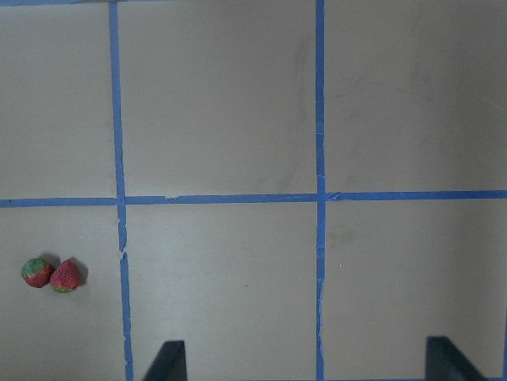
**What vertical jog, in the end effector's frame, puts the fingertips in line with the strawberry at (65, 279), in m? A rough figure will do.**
down 0.06

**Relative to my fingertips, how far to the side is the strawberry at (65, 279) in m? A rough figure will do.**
left 0.26

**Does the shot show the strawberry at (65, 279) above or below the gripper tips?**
above

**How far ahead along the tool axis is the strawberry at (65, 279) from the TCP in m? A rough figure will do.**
0.30

